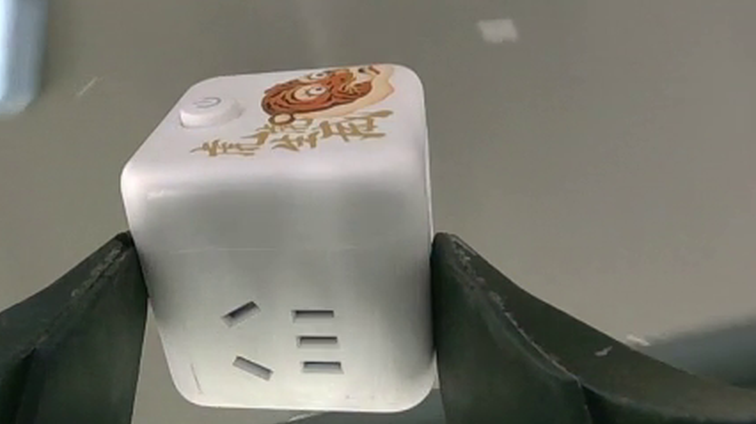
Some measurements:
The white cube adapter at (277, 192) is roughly 2.1 inches across.
